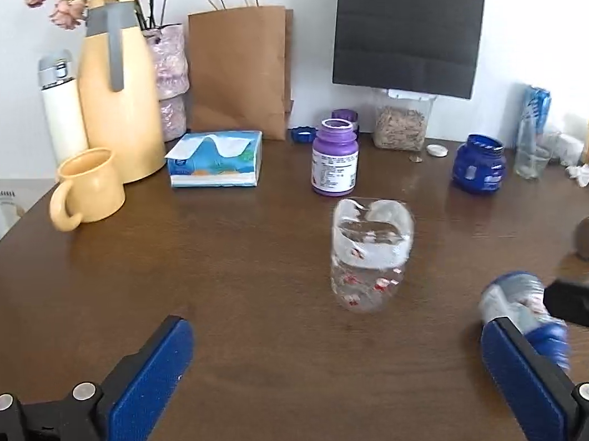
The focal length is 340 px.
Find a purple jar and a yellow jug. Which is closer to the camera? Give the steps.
Purple jar: at (333, 151), depth ~ 44.5 cm
Yellow jug: at (115, 78), depth ~ 37.3 cm
Depths: 37.3 < 44.5
Closer: yellow jug
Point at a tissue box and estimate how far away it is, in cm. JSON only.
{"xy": [204, 158], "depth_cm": 44.7}
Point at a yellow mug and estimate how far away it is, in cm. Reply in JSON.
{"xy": [90, 193], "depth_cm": 37.1}
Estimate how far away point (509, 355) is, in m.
0.086
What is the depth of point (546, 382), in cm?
6.7
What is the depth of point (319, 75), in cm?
66.0
